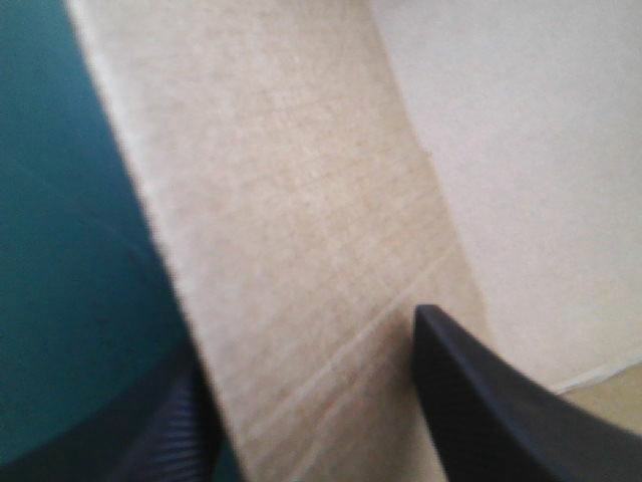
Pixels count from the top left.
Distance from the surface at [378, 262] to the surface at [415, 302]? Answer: 2.3 centimeters.
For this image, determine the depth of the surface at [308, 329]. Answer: 9.6 centimeters.
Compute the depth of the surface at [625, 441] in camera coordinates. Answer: 6.4 centimeters.
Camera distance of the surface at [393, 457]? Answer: 11.1 centimeters.
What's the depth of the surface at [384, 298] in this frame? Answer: 12.8 centimeters.
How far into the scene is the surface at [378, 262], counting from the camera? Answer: 13.1 centimeters.
